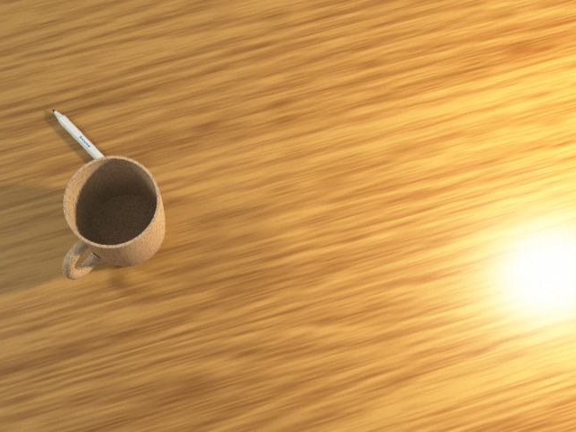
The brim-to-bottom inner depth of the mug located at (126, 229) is 3 in.
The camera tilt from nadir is 17 deg.
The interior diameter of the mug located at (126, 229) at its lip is 3 in.
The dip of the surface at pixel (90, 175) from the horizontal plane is 89 deg.
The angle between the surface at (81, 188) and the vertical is 1 deg.
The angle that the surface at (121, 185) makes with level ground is 86 deg.
